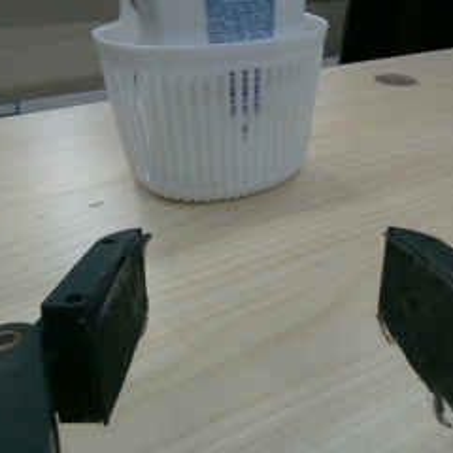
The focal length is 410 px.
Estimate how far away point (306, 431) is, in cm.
13.9
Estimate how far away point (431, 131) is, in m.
0.365
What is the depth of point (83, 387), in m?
0.072
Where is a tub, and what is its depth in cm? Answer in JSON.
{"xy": [210, 117], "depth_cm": 22.1}
